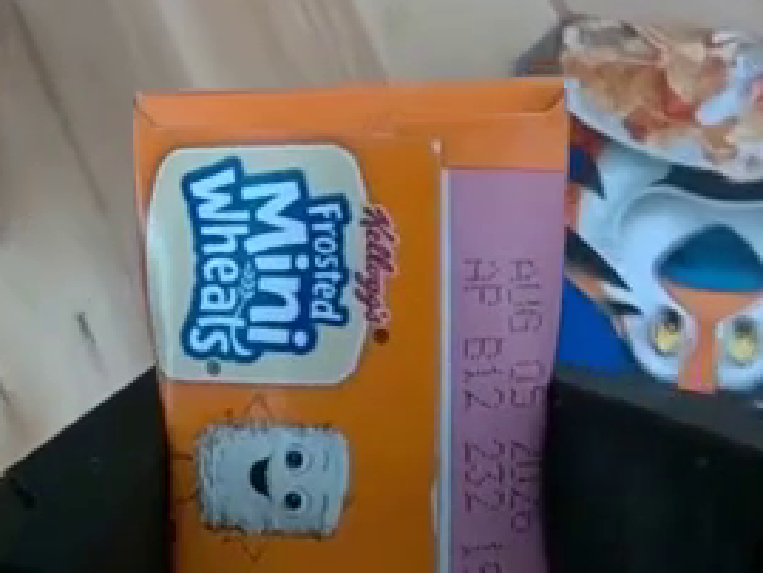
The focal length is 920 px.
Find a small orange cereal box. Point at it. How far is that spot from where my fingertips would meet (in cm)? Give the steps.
Where the fingertips would meet: pixel (340, 404), depth ~ 11.0 cm
Small orange cereal box: pixel (350, 407), depth ~ 8.4 cm
Ahead = object depth - fingertip depth = 8.4 - 11.0 = -2.6 cm
Right of the fingertips ~ -0.1 cm
Down from the fingertips ~ -0.4 cm
Total distance = sqrt(ahead**2 + right**2 + down**2) = sqrt((-2.6)**2 + (-0.1)**2 + (-0.4)**2) = 2.6 cm
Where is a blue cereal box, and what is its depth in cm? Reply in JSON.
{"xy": [733, 236], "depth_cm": 17.6}
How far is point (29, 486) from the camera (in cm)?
7.3
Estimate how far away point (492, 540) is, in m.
0.085
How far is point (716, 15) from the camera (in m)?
0.217
